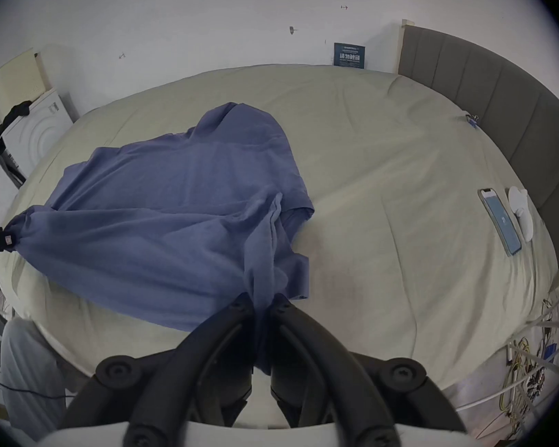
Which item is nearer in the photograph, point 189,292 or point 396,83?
point 189,292

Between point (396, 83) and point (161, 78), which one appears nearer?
point (396, 83)

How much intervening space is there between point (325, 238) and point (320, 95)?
1.337 feet

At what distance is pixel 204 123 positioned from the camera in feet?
0.951

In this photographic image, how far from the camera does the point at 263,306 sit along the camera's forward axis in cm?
9.5

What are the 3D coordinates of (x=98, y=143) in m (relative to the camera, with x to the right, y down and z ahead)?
(-0.550, -0.237, 0.384)

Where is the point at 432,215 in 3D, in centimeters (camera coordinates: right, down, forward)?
(21.9, -0.8, 22.4)

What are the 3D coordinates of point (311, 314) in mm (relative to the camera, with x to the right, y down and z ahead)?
(31, 86, 170)

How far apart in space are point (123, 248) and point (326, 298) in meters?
0.228

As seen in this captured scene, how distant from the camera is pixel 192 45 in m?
0.645

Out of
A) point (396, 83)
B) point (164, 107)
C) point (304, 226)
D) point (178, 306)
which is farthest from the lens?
point (396, 83)

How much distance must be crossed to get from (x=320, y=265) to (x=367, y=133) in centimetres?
27.8

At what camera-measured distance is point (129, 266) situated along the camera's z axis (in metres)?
0.169

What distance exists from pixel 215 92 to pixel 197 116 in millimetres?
172

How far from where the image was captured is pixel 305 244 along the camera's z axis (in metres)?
0.210

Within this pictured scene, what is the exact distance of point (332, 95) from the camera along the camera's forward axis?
42.6 centimetres

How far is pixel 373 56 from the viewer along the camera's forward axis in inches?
28.46

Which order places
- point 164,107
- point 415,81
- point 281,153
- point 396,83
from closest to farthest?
point 281,153 → point 164,107 → point 396,83 → point 415,81

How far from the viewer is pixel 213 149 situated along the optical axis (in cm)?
26.5

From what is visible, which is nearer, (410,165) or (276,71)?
(410,165)

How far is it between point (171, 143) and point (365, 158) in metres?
0.324

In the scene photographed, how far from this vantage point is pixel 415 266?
188 millimetres

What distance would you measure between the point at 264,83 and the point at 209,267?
59.1 centimetres
